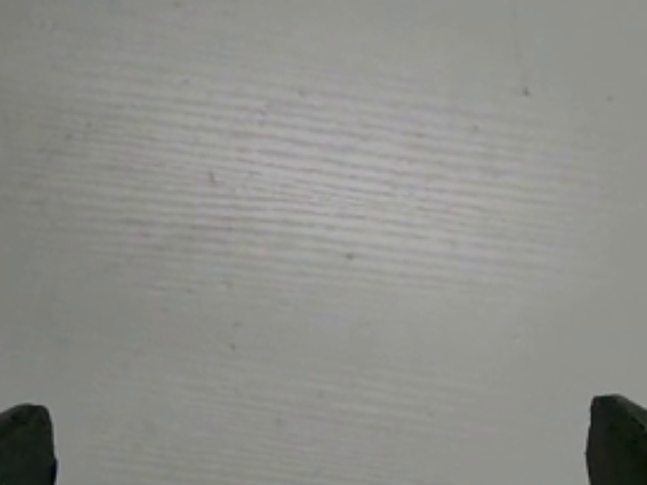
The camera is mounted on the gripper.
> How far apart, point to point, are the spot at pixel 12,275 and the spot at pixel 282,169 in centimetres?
About 10.0 centimeters
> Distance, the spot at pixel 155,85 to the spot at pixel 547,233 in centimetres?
About 15.6 centimeters
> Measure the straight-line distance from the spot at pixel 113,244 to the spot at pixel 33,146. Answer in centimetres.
About 4.3 centimeters
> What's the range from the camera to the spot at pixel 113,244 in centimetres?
About 32.1 centimeters
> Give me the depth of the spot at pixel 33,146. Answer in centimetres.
About 32.2 centimeters
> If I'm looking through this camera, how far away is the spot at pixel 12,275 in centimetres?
About 31.2 centimeters
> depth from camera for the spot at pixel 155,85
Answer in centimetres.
About 33.6 centimeters
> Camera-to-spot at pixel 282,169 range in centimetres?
About 33.8 centimeters
